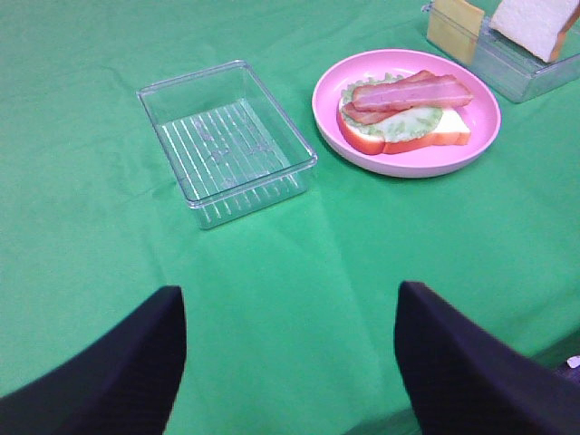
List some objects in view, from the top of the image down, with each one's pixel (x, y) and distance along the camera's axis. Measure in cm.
bread slice: [541, 27], 59.9 cm
clear plastic container: [520, 76], 54.2 cm
bacon slice: [446, 91], 52.0 cm
pink plate: [483, 115], 51.9 cm
bacon slice: [363, 117], 50.1 cm
green lettuce leaf: [409, 124], 49.3 cm
bread slice: [450, 130], 49.7 cm
clear plastic container: [232, 151], 50.8 cm

